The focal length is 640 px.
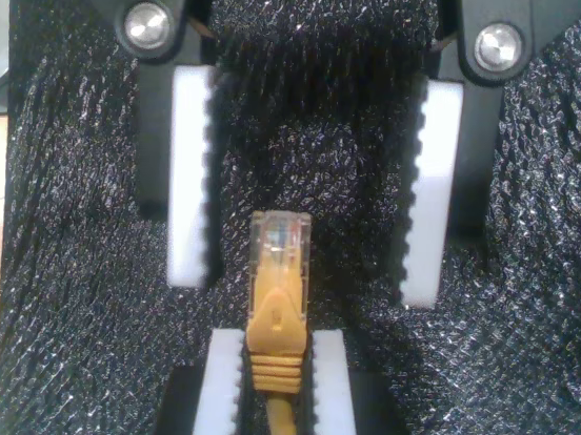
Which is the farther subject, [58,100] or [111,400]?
[58,100]

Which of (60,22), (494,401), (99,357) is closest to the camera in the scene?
(494,401)

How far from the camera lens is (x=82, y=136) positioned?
0.42 metres

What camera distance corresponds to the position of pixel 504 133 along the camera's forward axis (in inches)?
15.45

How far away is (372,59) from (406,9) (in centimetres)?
3.9

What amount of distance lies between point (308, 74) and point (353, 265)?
0.13m

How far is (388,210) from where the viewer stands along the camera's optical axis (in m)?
0.39

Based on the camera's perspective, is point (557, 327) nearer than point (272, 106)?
Yes

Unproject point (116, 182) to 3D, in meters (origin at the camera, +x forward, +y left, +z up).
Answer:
(0.417, 0.114, 0.023)

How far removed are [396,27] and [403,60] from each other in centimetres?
2.2

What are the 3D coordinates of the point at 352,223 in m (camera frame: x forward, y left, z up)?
(0.394, -0.038, -0.004)

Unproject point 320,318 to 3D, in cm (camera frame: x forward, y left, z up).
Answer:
(38.7, -1.8, -6.1)

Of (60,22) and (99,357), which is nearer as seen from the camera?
(99,357)

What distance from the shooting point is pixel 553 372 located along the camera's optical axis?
0.37 m

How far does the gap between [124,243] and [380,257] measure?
0.532 ft

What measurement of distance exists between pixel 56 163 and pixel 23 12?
113 mm

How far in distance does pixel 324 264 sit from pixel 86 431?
20.4cm

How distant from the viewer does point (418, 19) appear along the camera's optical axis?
1.339ft

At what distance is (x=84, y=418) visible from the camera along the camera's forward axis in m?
0.21

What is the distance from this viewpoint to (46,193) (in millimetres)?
423

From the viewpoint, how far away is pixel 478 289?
0.38m

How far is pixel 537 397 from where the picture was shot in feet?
1.19

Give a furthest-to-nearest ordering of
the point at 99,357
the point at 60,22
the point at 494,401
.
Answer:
the point at 60,22 > the point at 99,357 > the point at 494,401
